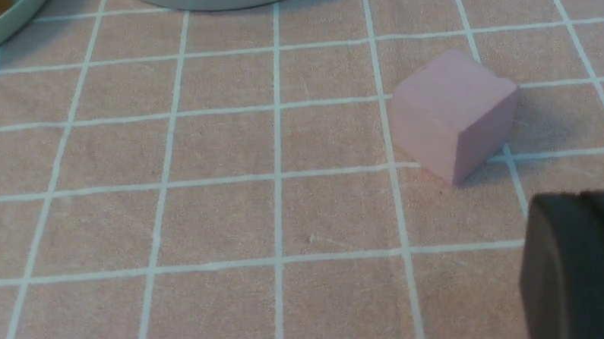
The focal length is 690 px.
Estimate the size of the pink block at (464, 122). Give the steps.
True size ≈ 5.1 cm
Edges: (400, 83), (502, 146)
Size in the image = √((502 − 400)² + (146 − 83)²) = 120 px
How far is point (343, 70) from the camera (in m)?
0.331
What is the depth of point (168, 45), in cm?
35.4
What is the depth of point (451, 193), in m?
0.276
